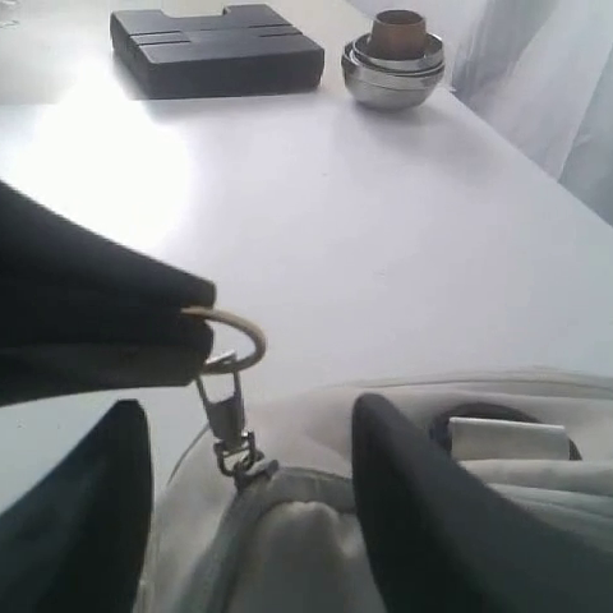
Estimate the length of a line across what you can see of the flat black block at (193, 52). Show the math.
Physical size ≈ 29.3 cm
Edges: (119, 56), (319, 46)
Apparent size = √((319 − 119)² + (56 − 46)²) = 200 px
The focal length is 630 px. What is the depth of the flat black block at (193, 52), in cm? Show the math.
Depth = focal length × physical size ÷ apparent size = 630 × 29.3 ÷ 200 = 92.3 cm
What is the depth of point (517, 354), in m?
0.53
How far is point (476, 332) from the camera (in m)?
0.55
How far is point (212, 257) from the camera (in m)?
0.60
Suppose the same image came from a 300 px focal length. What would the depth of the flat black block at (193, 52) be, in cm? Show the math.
Depth = focal length × physical size ÷ apparent size = 300 × 29.3 ÷ 200 = 44.0 cm
